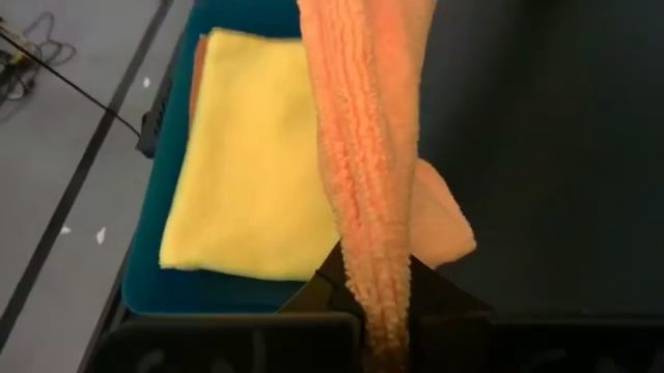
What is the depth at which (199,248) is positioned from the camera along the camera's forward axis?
21.8 cm

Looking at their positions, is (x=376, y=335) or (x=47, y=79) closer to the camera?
(x=376, y=335)

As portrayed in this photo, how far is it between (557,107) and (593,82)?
0.125 feet

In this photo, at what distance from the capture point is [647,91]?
0.262 metres

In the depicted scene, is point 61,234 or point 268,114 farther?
point 61,234

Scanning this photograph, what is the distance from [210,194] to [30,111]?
1978 mm

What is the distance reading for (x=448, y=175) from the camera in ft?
0.876

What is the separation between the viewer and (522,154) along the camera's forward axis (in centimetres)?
26.2

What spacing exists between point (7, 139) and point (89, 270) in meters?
0.882

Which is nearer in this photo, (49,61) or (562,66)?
(562,66)

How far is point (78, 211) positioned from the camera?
134.3 centimetres

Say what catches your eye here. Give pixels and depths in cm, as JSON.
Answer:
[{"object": "orange towel", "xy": [369, 177], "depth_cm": 7.6}, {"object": "folded yellow towel", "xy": [254, 155], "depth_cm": 25.0}]

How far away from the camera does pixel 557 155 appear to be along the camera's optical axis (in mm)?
257

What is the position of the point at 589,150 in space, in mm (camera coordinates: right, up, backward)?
(196, 30, -254)

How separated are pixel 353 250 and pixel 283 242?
14.9 cm

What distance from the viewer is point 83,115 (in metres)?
1.532

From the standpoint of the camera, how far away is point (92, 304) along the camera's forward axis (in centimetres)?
118.6

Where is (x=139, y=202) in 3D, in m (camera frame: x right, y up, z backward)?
(-0.765, -0.050, -1.308)
